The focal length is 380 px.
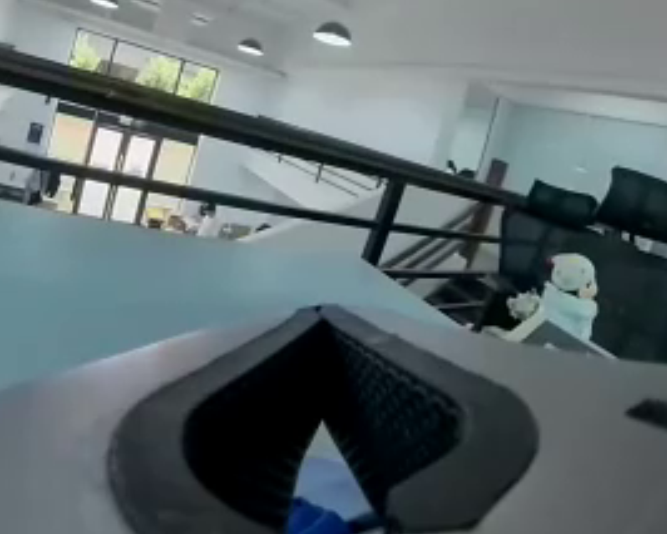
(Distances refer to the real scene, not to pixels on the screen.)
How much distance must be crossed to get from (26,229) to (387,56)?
5.858 metres

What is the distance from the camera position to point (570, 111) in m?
4.907

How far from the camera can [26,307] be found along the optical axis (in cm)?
34.9

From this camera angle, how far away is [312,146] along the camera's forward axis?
1.034m

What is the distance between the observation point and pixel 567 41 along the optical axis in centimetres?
352.9

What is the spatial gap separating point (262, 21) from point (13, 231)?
268.47 inches

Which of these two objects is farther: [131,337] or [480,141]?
[480,141]

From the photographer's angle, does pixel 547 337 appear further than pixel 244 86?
No

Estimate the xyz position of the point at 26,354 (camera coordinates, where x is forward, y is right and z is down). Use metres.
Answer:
(0.300, -0.278, 0.109)

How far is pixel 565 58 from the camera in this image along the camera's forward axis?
141.44 inches

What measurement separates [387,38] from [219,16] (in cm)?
299.9

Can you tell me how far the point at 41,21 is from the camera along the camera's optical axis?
393.3 cm

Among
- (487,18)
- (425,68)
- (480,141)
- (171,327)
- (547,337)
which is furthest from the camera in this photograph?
(480,141)

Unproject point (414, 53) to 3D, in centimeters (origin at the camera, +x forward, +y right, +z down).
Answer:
(492.3, 133.2, -294.5)

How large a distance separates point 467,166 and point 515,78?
1772 mm

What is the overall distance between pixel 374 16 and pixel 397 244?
395.0cm

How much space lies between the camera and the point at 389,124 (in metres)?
5.437

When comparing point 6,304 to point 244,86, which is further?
point 244,86

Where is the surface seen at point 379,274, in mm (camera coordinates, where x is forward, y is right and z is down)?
(986, 114, 20)

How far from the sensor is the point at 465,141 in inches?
222.80

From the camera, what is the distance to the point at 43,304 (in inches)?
14.53

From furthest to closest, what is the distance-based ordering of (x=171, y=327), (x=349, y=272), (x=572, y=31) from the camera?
(x=572, y=31), (x=349, y=272), (x=171, y=327)

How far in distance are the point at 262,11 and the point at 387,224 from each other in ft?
20.062
